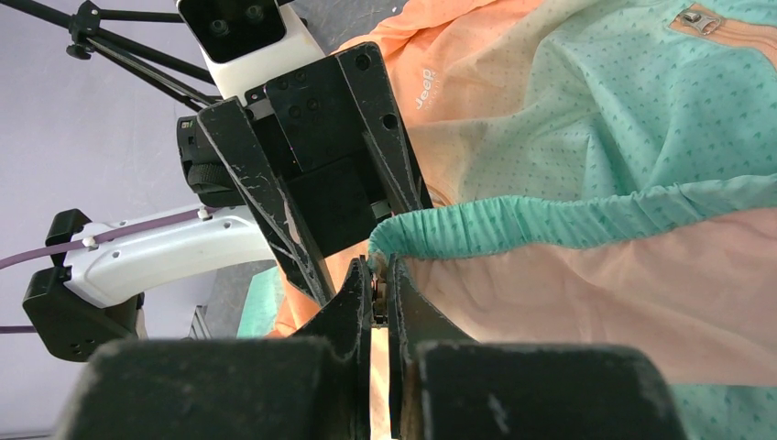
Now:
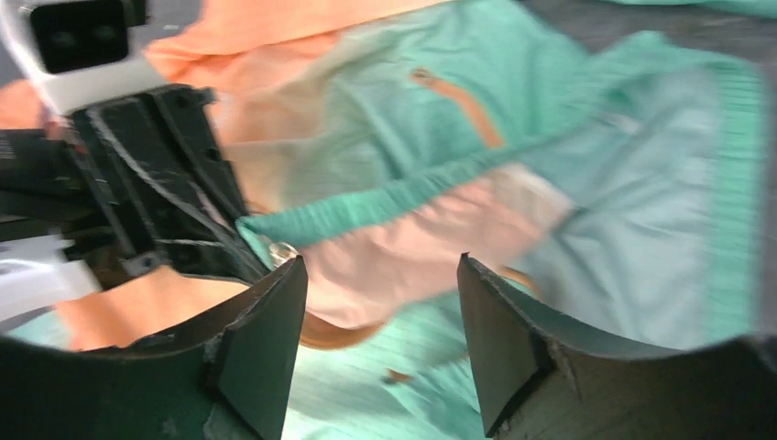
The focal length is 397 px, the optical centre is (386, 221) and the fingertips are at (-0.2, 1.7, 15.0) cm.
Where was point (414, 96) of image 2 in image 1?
[674, 52]
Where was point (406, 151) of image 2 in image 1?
[637, 137]
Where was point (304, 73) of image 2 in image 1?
[508, 35]
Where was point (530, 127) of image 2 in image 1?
out of view
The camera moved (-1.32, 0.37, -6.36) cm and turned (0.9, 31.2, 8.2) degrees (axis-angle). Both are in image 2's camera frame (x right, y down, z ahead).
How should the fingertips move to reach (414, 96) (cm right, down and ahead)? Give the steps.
Match in image 1: (674, 52)
Lens distortion: small
Corrected for the turn = (674, 52) rotated by (-0.9, -31.2, -8.2) degrees = (399, 70)
Disparity in y = 70 − 96 = -26 px
Pixels from centre = 70 − 221 = -151 px
Depth = (focal length × move down − pixels from centre × move ahead) ÷ disparity = (397 × 0.37 − (-151) × (-6.36)) ÷ (-26) = (146.89 − 960.36) ÷ (-26) = -813.47 ÷ (-26) = 31.3 cm
Right of the camera = (x − centre x) × depth ÷ focal length = (414 − 386) × 31.3 ÷ 397 = 2.2 cm
Down from the camera = (y − centre y) × depth ÷ focal length = (96 − 221) × 31.3 ÷ 397 = -9.9 cm
From the fingertips = (right, down, depth) − fingertips = (2.2, -9.9, 31.3) − (-0.2, 1.7, 15.0) = (2.4, -11.6, 16.3) cm
Is that point where the fingertips would close? no
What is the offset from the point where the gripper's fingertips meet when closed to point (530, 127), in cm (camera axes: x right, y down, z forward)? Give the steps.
Match in image 1: out of view, so can't triangulate
Depth by eye ≈ 26.8 cm
Right of the camera = (x − centre x) × depth ÷ focal length = (530 − 386) × 26.8 ÷ 397 = 9.7 cm
Down from the camera = (y − centre y) × depth ÷ focal length = (127 − 221) × 26.8 ÷ 397 = -6.3 cm
From the fingertips = (right, down, depth) − fingertips = (9.7, -6.3, 26.8) − (-0.2, 1.7, 15.0) = (9.9, -8.0, 11.8) cm
Is that point where the fingertips would close? no
